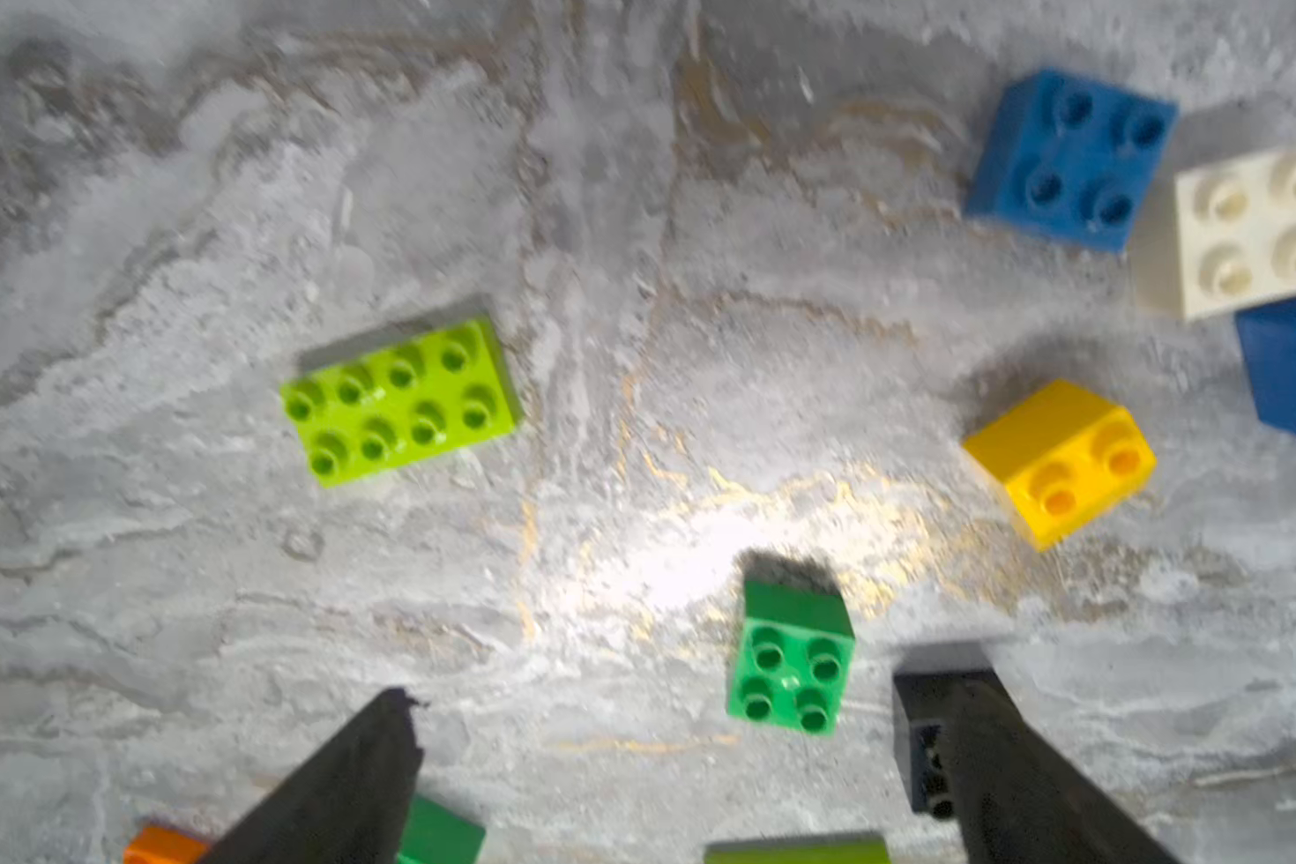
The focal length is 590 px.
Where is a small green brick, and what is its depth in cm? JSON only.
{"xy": [423, 399], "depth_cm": 16.9}
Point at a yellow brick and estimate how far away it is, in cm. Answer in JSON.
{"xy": [1069, 458], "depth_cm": 14.2}
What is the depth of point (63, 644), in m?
0.208
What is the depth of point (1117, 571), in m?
0.178
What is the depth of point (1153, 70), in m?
0.148
